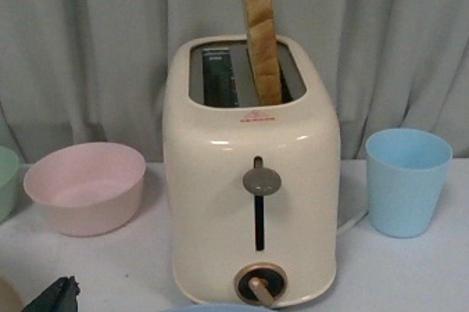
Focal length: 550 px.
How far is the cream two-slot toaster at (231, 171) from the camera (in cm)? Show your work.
Physical span ≈ 12.4 cm
Endpoints: (165, 171), (339, 171)
Apparent span = 339 - 165 = 174 px
Depth = focal length · physical span / apparent span = 550 · 12.4 / 174 = 39.2 cm
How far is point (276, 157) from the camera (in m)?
0.368
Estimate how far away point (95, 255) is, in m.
0.513
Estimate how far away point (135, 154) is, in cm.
59.1
